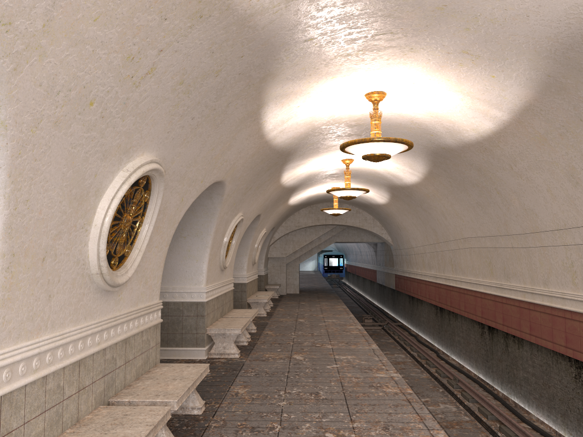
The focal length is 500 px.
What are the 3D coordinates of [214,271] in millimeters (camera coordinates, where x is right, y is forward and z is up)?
(-1446, 9535, -995)

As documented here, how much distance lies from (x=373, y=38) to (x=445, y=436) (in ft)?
13.3

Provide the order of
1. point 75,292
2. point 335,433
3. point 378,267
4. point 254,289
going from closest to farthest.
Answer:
point 75,292 → point 335,433 → point 254,289 → point 378,267

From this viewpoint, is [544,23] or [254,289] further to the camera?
[254,289]

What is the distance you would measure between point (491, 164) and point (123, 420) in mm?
6644

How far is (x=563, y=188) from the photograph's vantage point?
22.0 ft

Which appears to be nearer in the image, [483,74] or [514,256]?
[483,74]

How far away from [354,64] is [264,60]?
1463mm

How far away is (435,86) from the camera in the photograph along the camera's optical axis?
649 centimetres

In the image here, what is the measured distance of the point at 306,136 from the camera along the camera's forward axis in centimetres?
865

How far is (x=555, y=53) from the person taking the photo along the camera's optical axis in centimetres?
477

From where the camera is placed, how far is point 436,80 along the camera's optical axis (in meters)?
6.30

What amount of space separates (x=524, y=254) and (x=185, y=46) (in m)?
7.25

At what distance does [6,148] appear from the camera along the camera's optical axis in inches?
101

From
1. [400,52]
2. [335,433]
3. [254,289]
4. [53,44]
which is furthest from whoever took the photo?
[254,289]

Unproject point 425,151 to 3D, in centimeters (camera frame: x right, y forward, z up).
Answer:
(254, 956, 127)

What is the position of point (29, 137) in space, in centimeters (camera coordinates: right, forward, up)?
(-141, 271, 44)

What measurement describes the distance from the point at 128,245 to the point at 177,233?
4.01 m

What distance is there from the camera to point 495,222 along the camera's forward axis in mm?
9557

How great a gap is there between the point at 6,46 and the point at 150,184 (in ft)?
8.17

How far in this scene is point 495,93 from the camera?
6.09 meters

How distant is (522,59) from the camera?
514cm

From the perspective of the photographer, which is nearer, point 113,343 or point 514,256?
point 113,343
